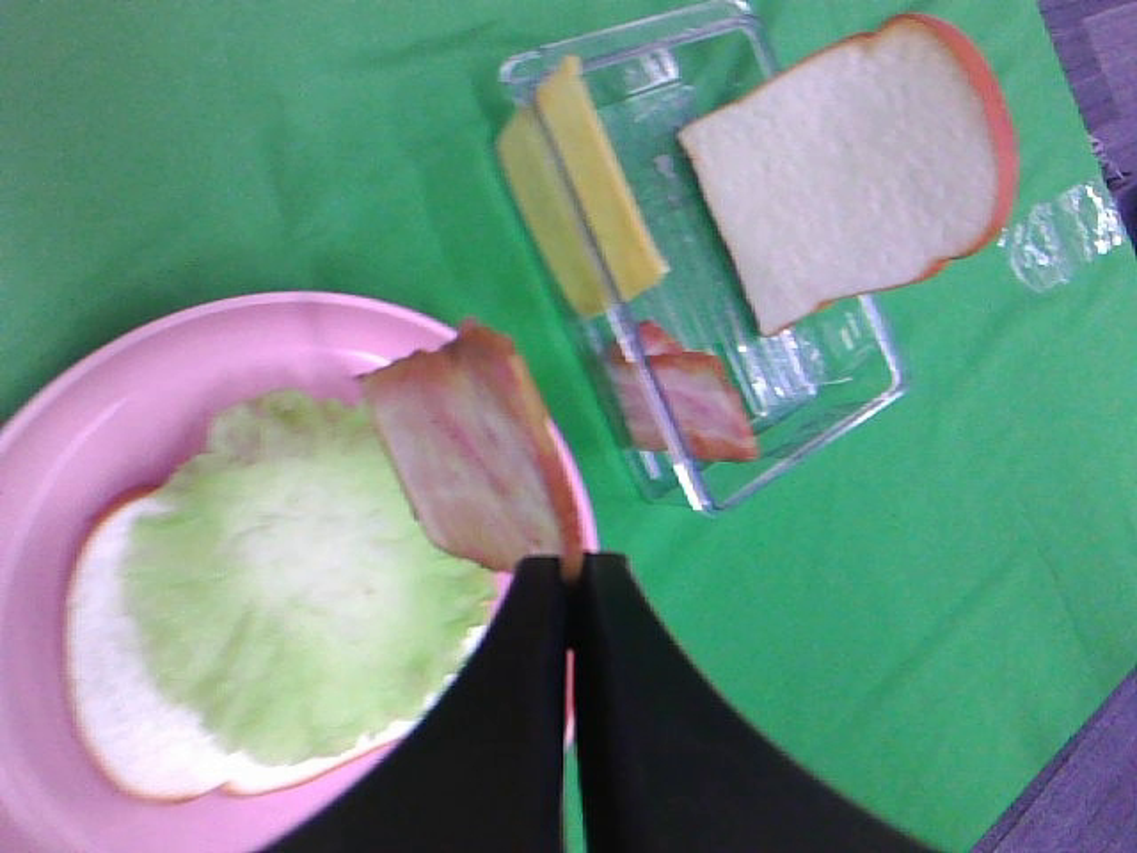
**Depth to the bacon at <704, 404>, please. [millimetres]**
approximately 315 millimetres

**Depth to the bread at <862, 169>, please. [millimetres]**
approximately 356 millimetres

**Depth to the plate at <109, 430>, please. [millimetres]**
approximately 278 millimetres

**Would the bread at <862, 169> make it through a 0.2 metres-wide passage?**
yep

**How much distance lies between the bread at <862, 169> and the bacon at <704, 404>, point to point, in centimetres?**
approximately 12 centimetres

